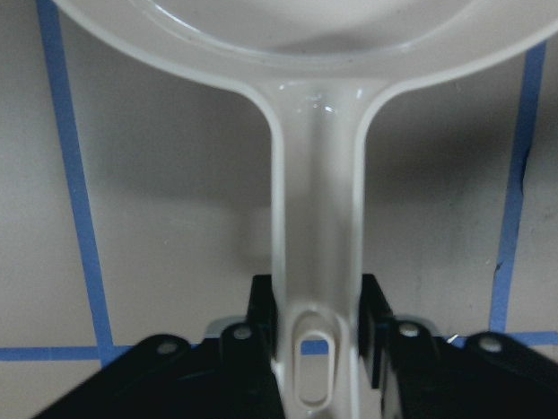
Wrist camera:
From where the picture was taken, the point at x=449, y=212 is about 23 centimeters away.
From where the picture was taken, the point at x=185, y=138 is about 22 centimeters away.
The camera's distance to the point at x=25, y=383 comes out to 25 centimeters.
By my estimate, the point at x=153, y=46 is 15 centimeters from the camera.
A straight line from the point at x=25, y=383 to the point at x=185, y=138 would be 18 centimeters long.
The distance separating the point at x=39, y=154 and the point at x=449, y=212 is roughly 23 centimeters.
